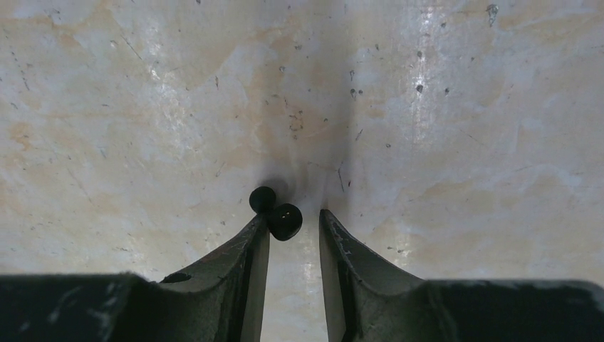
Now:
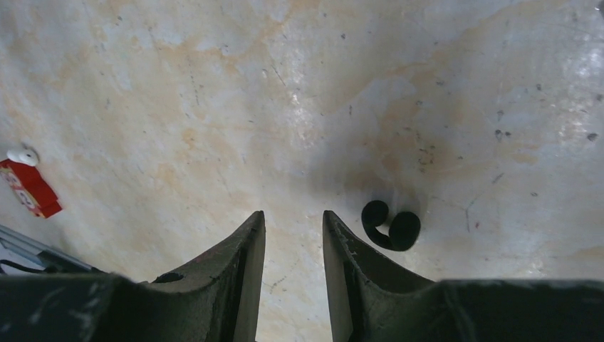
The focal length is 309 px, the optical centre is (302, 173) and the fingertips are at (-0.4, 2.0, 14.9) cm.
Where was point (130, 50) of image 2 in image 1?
out of view
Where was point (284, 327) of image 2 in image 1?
out of view
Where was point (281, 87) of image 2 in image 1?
[137, 61]
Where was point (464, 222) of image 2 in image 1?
[338, 183]
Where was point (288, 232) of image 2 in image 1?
[168, 230]
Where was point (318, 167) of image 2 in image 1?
[191, 149]
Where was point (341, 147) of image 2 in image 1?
[213, 124]
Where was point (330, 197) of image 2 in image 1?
[208, 180]
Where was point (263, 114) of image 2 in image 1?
[119, 95]
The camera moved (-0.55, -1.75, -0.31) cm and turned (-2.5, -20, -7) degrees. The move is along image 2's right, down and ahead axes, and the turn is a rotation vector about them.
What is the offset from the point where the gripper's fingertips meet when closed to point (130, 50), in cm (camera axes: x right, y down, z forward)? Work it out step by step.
In image 1: out of view, so can't triangulate
Depth ~ 17.2 cm
Right of the camera = (x - centre x) * depth / focal length = (130 - 302) * 17.2 / 309 = -9.6 cm
Down from the camera = (y - centre y) * depth / focal length = (50 - 173) * 17.2 / 309 = -6.8 cm
From the fingertips = (right, down, depth) - fingertips = (-9.6, -6.8, 17.2) - (-0.4, 2.0, 14.9) = (-9.2, -8.8, 2.3) cm
Between the fingers? no
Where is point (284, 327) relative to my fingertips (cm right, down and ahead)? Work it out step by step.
In image 1: out of view, so can't triangulate
Depth ~ 25.0 cm
Right of the camera ~ -1.4 cm
Down from the camera ~ 12.6 cm
From the fingertips = (right, down, depth) - fingertips = (-1.4, 12.6, 25.0) - (-0.4, 2.0, 14.9) = (-1.0, 10.6, 10.1) cm
Between the fingers? no
